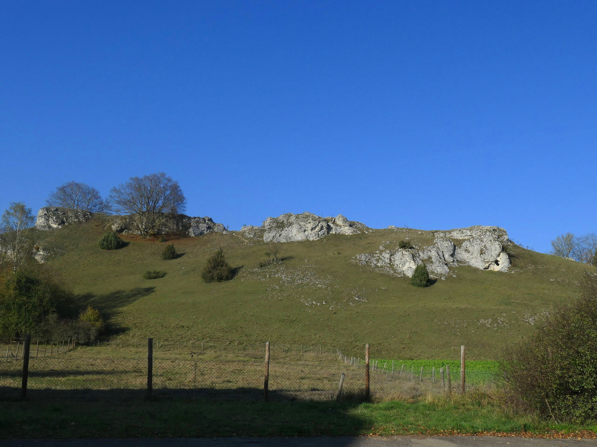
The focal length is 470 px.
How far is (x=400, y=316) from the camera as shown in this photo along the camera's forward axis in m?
55.4

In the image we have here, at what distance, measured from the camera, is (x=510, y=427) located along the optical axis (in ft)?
33.0

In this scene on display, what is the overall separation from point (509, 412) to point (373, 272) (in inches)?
2507

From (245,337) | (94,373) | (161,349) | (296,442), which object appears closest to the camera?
(296,442)

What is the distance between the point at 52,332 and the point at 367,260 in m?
47.7

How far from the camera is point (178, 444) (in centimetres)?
894

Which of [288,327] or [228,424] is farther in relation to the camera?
[288,327]

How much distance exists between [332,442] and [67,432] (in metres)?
5.17

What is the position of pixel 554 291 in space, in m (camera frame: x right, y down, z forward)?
(36.06, 9.70, 63.71)

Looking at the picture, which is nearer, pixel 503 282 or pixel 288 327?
pixel 288 327

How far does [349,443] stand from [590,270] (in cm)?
7504

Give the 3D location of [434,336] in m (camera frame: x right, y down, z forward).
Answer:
(14.58, 12.12, 49.53)

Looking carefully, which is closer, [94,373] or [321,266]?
[94,373]

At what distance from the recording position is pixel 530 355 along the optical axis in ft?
36.8

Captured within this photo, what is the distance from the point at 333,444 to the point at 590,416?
6.14 m

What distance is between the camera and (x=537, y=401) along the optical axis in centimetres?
1075

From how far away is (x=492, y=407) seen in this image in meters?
11.6

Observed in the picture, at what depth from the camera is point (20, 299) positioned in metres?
47.4

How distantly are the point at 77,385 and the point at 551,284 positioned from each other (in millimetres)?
69444

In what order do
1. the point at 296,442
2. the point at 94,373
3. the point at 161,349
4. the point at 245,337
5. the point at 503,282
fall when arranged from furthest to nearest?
the point at 503,282
the point at 245,337
the point at 161,349
the point at 94,373
the point at 296,442

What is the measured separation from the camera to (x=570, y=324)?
11.0 m

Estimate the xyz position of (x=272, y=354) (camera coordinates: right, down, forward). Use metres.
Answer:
(-2.05, 10.83, 39.13)

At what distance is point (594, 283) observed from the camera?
17.8m
